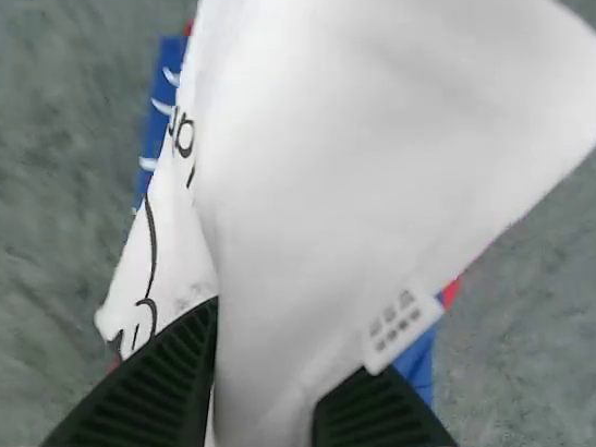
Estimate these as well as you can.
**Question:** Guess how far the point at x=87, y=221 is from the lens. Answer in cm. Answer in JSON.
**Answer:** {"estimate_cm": 24.7}

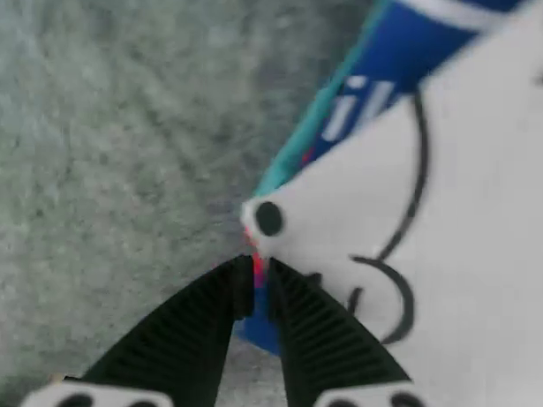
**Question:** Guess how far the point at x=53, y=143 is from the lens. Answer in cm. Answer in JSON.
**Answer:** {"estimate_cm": 16.3}

